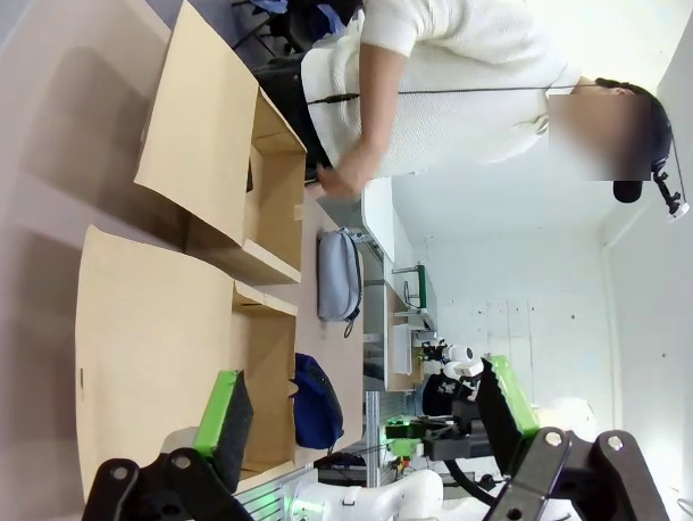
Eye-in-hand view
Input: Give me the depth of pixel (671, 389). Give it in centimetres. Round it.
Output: 239 cm
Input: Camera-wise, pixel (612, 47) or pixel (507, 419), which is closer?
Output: pixel (507, 419)
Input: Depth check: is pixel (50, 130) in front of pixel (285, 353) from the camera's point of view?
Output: yes
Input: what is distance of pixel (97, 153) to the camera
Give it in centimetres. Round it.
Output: 36 cm
